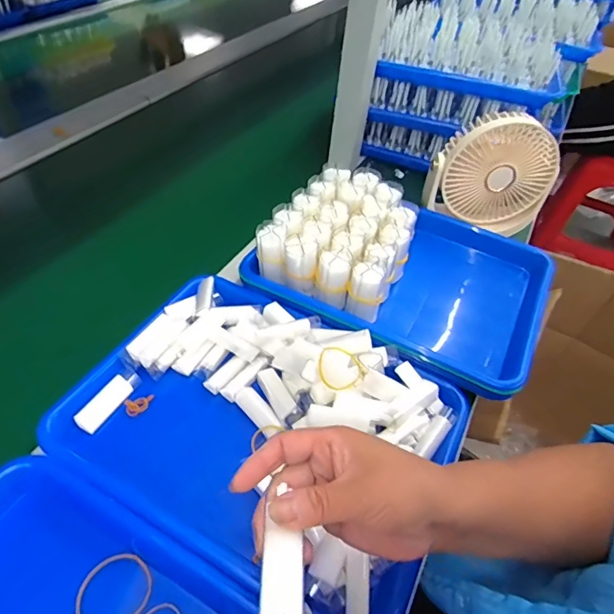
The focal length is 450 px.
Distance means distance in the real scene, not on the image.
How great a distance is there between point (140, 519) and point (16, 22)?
1.255 metres

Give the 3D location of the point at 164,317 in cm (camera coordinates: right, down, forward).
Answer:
(-15.1, 1.1, 48.0)

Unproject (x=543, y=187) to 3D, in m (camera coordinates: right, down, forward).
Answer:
(0.321, -0.162, 0.617)

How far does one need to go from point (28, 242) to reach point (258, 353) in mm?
456

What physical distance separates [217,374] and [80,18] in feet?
4.094

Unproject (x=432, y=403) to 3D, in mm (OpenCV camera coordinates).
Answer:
(122, 93, 441)

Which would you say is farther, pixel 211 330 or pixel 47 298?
pixel 47 298

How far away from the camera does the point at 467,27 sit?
0.708m

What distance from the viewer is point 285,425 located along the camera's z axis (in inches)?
16.75

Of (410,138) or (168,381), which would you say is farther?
(410,138)

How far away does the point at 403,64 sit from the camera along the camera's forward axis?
658 millimetres

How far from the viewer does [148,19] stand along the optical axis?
6.255ft

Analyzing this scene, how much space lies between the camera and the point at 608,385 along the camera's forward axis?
2.843 feet

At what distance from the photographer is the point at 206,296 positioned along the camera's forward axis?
0.498m

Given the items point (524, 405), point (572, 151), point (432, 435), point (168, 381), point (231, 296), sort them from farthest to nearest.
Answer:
point (572, 151)
point (524, 405)
point (231, 296)
point (168, 381)
point (432, 435)

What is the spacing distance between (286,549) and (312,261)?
11.97 inches

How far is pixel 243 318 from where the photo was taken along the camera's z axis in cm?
49.0

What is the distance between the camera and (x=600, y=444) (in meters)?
0.360

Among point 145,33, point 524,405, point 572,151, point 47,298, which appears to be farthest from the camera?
point 145,33

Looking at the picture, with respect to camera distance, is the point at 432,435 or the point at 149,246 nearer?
the point at 432,435

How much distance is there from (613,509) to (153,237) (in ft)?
2.184

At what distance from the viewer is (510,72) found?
25.95 inches

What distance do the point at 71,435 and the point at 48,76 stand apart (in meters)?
1.202
